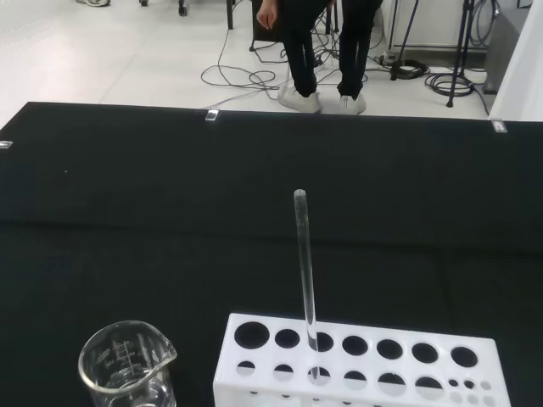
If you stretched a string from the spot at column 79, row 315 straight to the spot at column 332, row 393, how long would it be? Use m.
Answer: Approx. 0.313 meters
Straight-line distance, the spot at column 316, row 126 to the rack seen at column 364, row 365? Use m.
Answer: Approx. 0.542 meters
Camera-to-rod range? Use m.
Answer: Approx. 0.374 meters
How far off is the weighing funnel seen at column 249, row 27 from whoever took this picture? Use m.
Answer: I don't see any weighing funnel in this image.
